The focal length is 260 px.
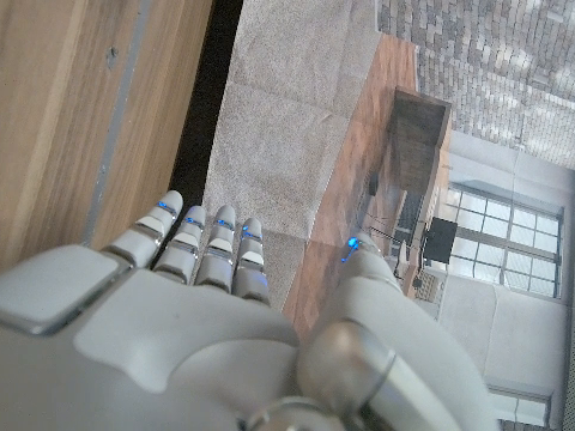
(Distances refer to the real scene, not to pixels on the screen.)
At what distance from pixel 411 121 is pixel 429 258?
0.242 m

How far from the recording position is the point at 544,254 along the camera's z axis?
594 millimetres

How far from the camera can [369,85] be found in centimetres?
51.6

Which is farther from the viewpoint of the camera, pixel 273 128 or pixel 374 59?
pixel 374 59

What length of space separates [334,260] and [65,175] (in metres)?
0.408

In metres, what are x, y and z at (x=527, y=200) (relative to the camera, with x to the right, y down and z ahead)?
(0.481, -0.027, 0.590)

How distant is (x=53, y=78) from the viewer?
143mm

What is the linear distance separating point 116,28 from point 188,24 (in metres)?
0.214

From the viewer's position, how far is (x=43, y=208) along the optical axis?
15.6cm

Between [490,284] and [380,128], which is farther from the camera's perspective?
[490,284]

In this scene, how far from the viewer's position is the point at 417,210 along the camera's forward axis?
0.530m

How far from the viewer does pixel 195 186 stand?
46.3 cm

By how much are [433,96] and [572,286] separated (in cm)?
46.7

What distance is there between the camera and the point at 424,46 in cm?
54.7

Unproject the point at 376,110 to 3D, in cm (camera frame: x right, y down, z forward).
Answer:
(16.2, -18.0, 51.8)

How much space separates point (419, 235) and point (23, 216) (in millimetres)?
560

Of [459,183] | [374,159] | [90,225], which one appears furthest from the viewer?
[459,183]

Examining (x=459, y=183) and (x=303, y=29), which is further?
(x=459, y=183)

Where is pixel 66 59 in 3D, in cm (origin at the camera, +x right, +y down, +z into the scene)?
(-13.4, -8.8, 15.0)

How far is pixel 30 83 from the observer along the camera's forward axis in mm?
128

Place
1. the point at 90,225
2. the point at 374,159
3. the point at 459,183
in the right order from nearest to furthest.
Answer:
1. the point at 90,225
2. the point at 374,159
3. the point at 459,183

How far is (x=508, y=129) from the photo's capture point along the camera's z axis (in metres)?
0.585

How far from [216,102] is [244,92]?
6.0 cm
